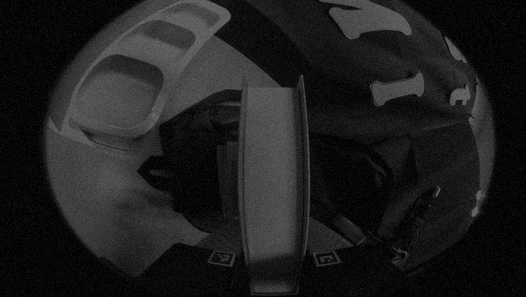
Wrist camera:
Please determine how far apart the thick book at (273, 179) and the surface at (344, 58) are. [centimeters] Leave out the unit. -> 51.3
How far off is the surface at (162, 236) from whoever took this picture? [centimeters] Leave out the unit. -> 17.7
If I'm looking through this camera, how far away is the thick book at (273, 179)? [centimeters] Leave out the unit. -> 9.1
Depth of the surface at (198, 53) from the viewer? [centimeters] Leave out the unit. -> 28.8
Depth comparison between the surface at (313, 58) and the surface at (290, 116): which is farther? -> surface at (313, 58)
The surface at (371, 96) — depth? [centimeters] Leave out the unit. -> 46.7
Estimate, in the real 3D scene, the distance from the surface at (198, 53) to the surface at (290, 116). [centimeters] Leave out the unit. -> 37.0
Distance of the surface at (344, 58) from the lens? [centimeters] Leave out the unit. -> 35.2
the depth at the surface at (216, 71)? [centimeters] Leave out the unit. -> 32.7
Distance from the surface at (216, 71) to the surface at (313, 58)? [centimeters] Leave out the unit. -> 31.3
